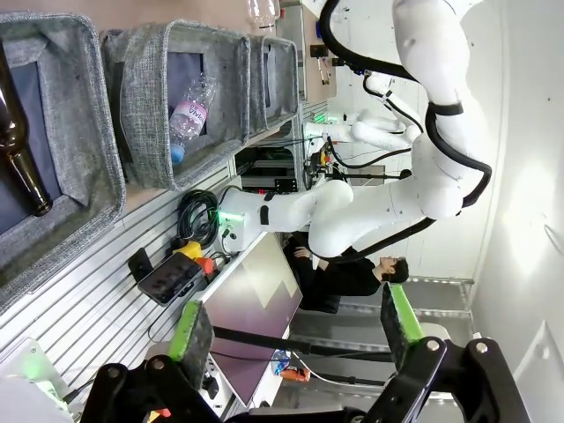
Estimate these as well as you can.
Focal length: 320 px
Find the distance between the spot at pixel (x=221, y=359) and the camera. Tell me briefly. Measured from the camera, the spot at pixel (x=221, y=359) is 81.2 cm away.
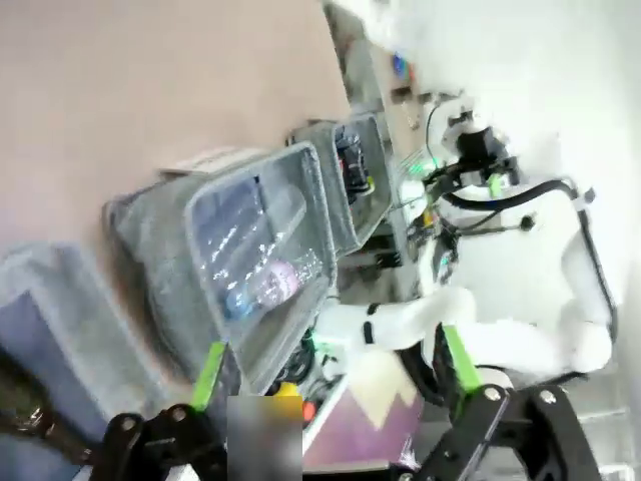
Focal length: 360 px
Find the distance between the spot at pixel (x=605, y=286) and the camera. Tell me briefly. Measured from the camera, the spot at pixel (x=605, y=286) is 49.3 cm away.
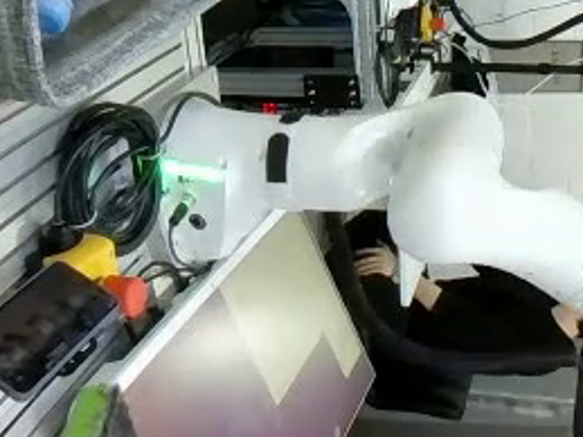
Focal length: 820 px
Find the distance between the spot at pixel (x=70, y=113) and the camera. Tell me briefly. Measured from the camera, the spot at pixel (x=70, y=113) is 81.3 cm away.
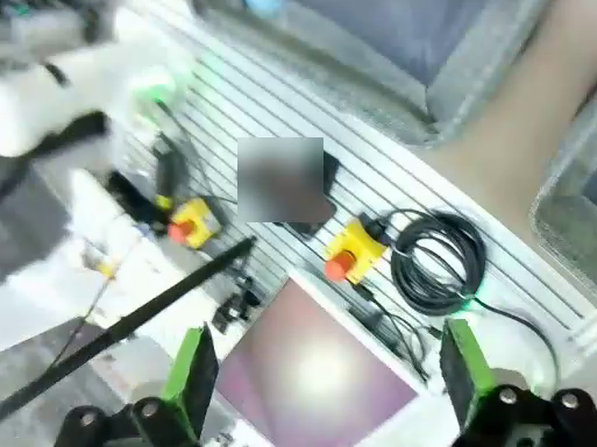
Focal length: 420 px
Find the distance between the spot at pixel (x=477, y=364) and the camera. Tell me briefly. Measured from the camera, the spot at pixel (x=477, y=364) is 10.7 cm away.
